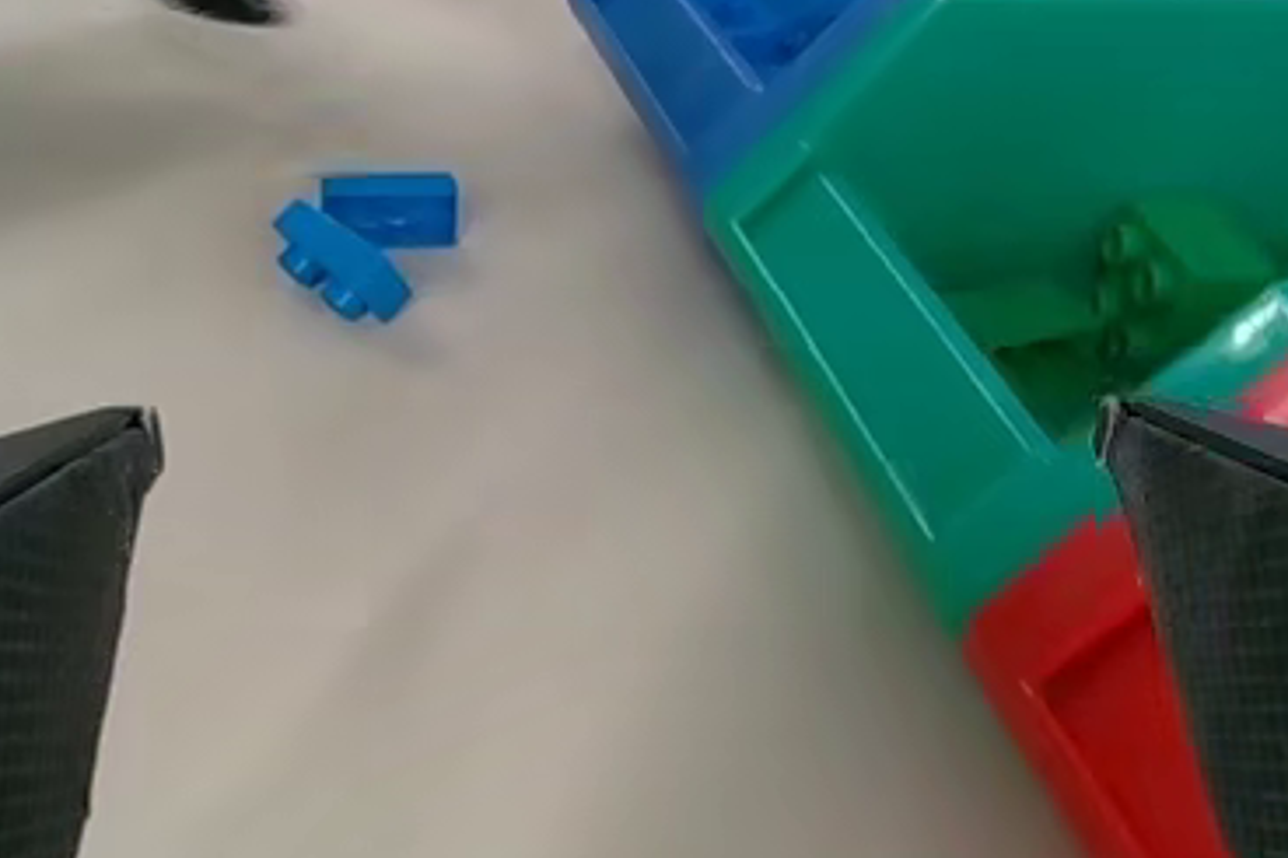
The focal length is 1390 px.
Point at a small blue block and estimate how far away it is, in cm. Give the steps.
Pixel: (400, 208)
Edges: (323, 210), (456, 210)
Apparent size = 456 − 323 = 133 px
True size ≈ 3.0 cm
Distance = focal length × true size ÷ apparent size = 1390 × 3.0 ÷ 133 = 31.4 cm
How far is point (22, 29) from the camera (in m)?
0.389
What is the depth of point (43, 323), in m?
0.282
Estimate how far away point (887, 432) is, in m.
0.229
